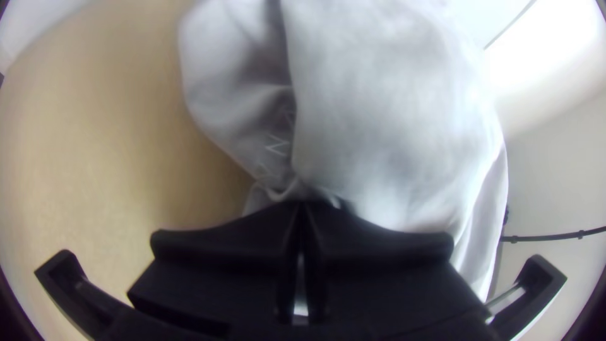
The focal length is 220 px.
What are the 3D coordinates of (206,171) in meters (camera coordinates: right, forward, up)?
(-0.055, 0.115, -0.015)

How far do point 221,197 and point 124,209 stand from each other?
72mm

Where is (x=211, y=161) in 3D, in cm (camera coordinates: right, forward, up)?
(-5.3, 11.7, -0.9)

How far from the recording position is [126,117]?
4.53 inches

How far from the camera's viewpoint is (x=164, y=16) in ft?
0.46

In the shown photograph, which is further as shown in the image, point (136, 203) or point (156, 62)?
point (156, 62)

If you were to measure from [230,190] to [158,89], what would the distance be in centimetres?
8.8

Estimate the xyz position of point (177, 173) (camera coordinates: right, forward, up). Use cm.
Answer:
(-7.5, 11.2, -1.7)

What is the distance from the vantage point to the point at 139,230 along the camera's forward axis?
99 mm

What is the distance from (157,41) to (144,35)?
22 millimetres

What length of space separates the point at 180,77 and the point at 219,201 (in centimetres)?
8.8

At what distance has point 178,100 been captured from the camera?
0.12m

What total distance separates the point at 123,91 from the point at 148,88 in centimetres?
2.7

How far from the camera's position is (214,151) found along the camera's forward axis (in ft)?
0.39

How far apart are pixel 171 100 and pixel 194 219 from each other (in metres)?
0.08

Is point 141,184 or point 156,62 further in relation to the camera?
point 156,62

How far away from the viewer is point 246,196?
11.5 centimetres

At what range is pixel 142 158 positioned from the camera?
111mm

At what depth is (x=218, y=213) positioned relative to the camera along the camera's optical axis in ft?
0.36

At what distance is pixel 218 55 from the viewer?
0.11 m
